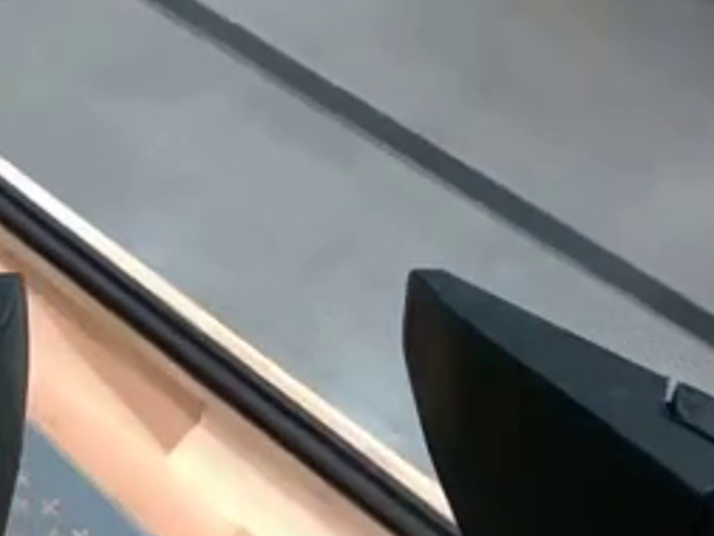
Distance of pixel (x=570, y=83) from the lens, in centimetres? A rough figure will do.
about 220 centimetres
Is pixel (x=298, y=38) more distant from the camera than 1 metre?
yep
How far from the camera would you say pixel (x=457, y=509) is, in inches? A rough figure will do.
about 4 inches
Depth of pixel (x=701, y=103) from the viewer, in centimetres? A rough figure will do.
about 228 centimetres
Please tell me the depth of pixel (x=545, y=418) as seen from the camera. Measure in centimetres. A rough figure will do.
about 8 centimetres
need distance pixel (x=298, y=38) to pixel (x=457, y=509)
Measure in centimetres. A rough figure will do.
about 203 centimetres
